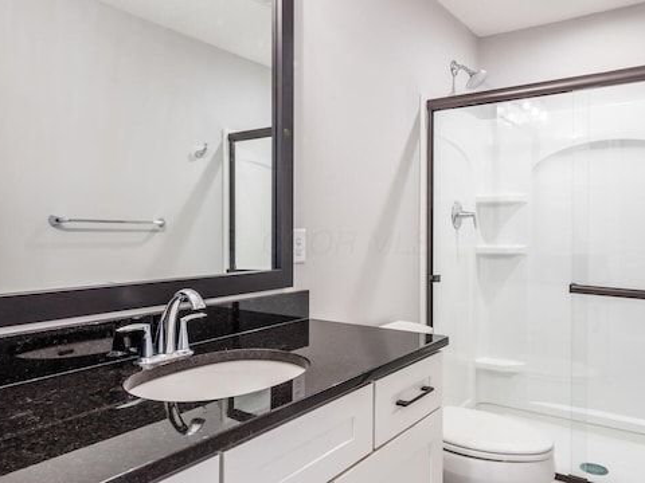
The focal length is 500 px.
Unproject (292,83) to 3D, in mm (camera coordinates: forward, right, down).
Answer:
(1683, -99, -527)

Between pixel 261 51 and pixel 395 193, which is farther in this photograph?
pixel 395 193

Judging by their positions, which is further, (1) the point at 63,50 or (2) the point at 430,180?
(2) the point at 430,180

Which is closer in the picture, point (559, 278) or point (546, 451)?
point (546, 451)

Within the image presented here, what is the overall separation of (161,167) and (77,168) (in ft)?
0.74

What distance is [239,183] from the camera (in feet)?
5.08

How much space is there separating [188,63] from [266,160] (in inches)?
14.8

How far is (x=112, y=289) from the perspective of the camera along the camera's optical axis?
1193 mm

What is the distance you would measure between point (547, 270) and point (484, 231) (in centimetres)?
36

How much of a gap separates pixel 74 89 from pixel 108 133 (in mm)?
116

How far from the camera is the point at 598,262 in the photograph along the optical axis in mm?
2310

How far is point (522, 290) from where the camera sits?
8.14ft

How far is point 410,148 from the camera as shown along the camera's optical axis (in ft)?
7.98

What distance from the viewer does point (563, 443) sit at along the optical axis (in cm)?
226

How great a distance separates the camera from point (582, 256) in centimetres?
230

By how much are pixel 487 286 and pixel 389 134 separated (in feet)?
3.16

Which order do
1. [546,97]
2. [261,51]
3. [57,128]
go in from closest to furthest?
1. [57,128]
2. [261,51]
3. [546,97]

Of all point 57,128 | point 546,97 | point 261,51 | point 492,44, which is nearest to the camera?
point 57,128

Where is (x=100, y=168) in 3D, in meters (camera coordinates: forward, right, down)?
(1.19, -0.51, -0.17)

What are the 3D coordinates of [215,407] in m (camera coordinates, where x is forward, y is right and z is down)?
(0.86, -0.18, 0.28)

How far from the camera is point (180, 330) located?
123cm

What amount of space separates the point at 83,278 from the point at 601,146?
2232mm

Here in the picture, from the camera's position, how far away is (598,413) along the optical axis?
2.30 m
